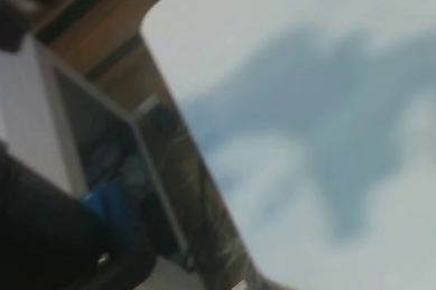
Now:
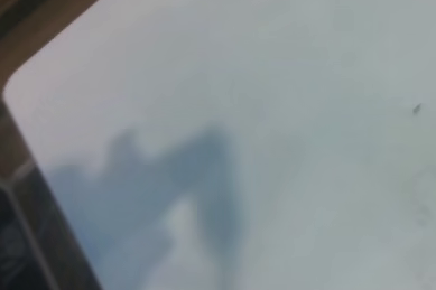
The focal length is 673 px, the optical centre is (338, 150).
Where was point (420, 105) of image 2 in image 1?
out of view
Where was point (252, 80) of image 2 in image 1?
[383, 21]
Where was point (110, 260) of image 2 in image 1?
[238, 190]
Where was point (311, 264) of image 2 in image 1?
out of view
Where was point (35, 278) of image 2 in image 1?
[154, 207]
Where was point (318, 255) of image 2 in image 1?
out of view
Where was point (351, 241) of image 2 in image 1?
out of view
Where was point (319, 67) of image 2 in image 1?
out of view
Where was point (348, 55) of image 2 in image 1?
out of view
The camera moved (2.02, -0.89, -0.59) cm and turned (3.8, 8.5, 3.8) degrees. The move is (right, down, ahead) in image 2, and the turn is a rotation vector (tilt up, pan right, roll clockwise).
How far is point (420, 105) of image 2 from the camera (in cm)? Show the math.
Match in image 1: out of view, so can't triangulate
Depth by eye ≈ 48.9 cm
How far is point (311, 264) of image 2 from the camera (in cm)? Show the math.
Match in image 1: out of view, so can't triangulate
Depth by eye ≈ 44.8 cm
